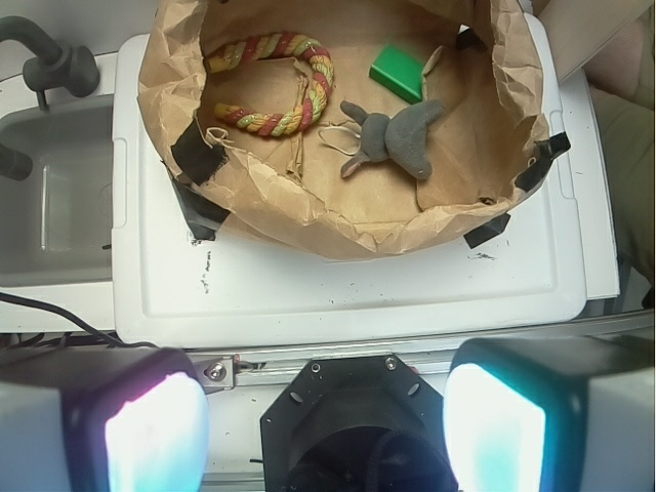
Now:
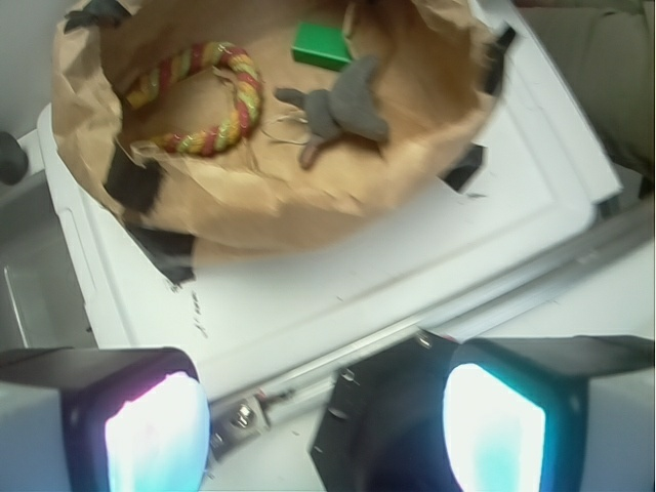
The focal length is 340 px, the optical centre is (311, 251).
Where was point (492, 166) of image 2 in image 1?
[509, 234]
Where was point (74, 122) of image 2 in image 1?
[160, 79]
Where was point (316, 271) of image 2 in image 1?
[321, 271]
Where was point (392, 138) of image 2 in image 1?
[430, 180]
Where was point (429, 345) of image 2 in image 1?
[393, 368]
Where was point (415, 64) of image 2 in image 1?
[476, 118]
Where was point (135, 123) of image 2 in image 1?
[209, 86]
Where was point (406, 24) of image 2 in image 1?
[482, 79]
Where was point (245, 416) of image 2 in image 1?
[217, 371]
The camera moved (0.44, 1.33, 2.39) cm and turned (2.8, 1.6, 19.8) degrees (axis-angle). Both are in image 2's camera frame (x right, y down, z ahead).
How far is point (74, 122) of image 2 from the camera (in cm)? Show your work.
Same point in image 1: (160, 79)
Lens distortion: too large to triangulate
Depth by eye ≈ 16.8 cm
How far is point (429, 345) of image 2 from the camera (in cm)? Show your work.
Same point in image 1: (393, 368)
Lens distortion: small
Without the rotation = (393, 368) rotated by (-2.8, -1.6, -19.8) degrees = (422, 352)
Disparity in x = 422 − 429 = -7 px, too small to triangulate
Depth by eye ≈ 23.6 cm
